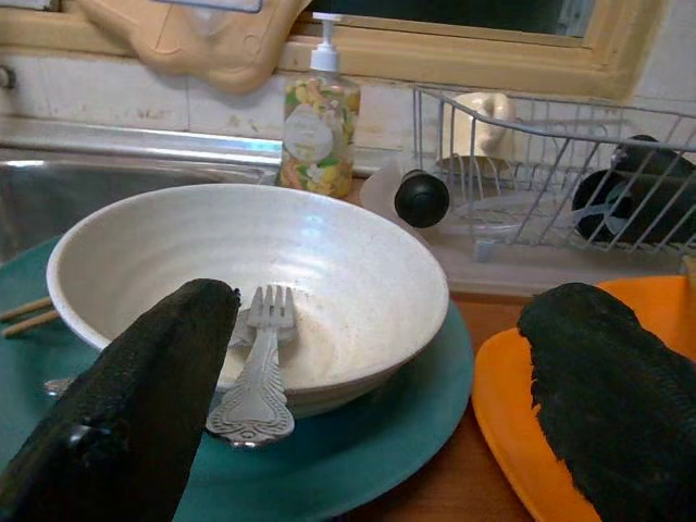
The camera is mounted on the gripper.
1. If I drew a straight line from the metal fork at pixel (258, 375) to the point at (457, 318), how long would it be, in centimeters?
about 14.5 centimeters
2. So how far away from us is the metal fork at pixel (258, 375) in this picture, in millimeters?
about 123 millimeters
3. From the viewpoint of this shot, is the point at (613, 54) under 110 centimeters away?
yep
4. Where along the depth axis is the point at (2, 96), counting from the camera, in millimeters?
about 587 millimeters
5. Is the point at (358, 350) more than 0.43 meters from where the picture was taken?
nope
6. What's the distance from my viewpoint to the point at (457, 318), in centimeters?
about 24.0 centimeters
